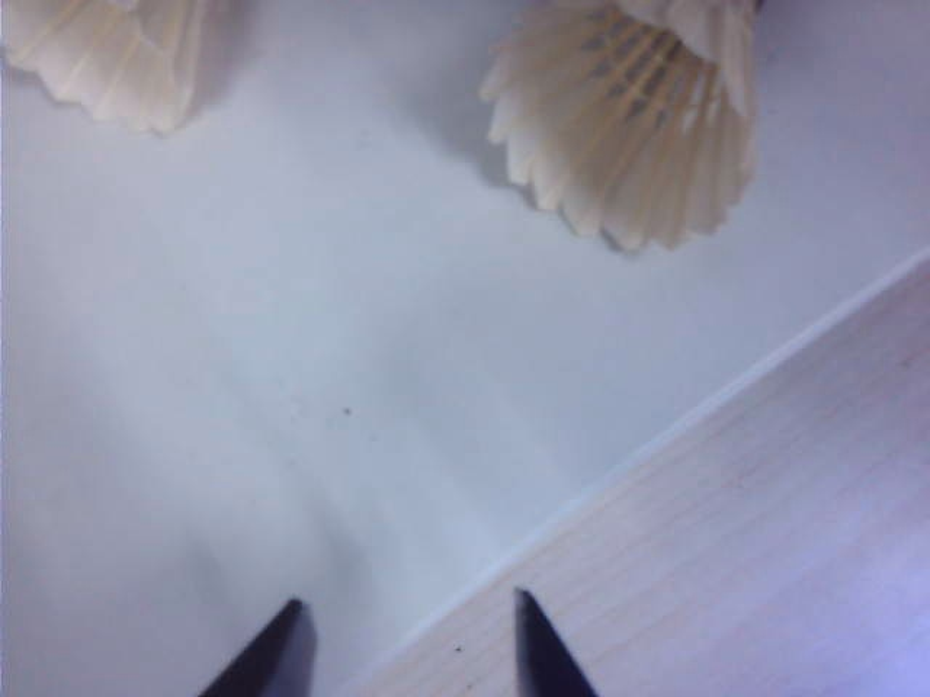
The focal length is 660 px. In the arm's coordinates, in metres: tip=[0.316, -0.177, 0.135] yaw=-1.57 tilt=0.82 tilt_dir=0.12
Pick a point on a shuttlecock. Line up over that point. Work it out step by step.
Shuttlecock: pixel (625, 98)
Spot straight below the gripper: (467, 592)
Offset right in the picture: about 0.041 m
Offset up in the picture: about 0.129 m
Picture right, in the arm's axes = (cos(yaw), sin(yaw)) = (cos(-1.57), sin(-1.57)) = (0.001, -1.000)
Picture up, in the arm's axes = (-sin(yaw), cos(yaw)) = (1.000, 0.001)
Move = offset right * picture right + offset up * picture up = 0.041 * (0.001, -1.000) + 0.129 * (1.000, 0.001) = (0.129, -0.041) m
New position = tip + move = (0.316, -0.177) + (0.129, -0.041) = (0.445, -0.218) m
Distance to move = sqrt(0.129^2 + (-0.041)^2) = 0.135 m
Lined up before the move (within 0.02 m)? 0.135 >= 0.02, so no
